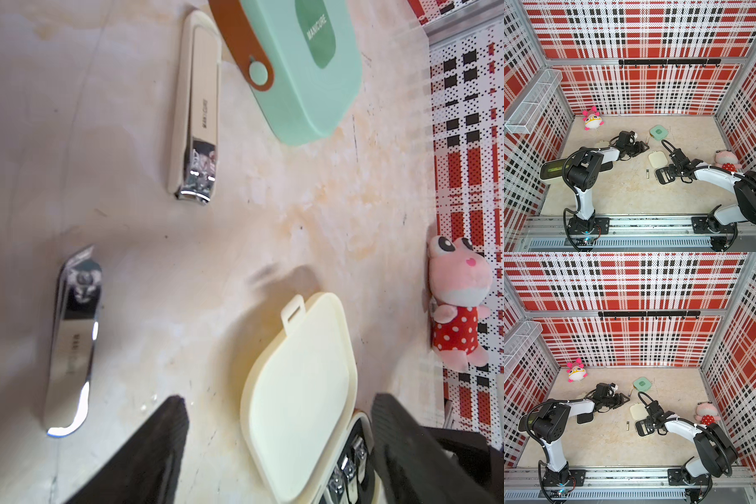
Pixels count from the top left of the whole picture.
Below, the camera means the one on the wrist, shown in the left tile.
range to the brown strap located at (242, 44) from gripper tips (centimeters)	16.3
